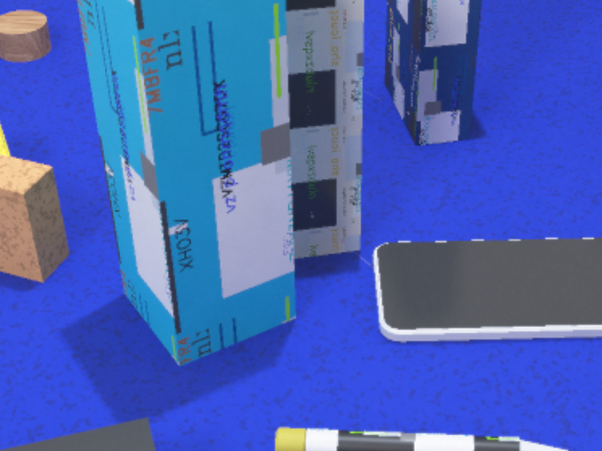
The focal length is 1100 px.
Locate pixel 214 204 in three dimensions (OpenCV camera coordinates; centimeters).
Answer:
(-4.0, -1.0, 51.3)

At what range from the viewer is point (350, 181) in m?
0.600

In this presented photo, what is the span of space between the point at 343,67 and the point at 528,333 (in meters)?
0.167

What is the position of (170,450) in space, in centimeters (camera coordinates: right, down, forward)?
(-6.1, 10.5, 51.2)

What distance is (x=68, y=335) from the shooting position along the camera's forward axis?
578mm

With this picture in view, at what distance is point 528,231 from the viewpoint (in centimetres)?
64.1

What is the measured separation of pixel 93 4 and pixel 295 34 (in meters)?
0.105

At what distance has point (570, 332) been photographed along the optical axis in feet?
1.848

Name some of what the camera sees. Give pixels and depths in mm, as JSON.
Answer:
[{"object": "cylinder", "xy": [21, 36], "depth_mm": 807}, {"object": "box", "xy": [324, 75], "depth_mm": 558}, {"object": "phone", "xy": [523, 290], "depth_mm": 586}]

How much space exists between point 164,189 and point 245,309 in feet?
0.310

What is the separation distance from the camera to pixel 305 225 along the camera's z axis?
61.2cm

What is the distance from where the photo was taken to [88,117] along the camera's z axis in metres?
0.755

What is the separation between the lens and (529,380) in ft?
1.781

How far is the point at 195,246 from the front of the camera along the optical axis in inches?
20.47
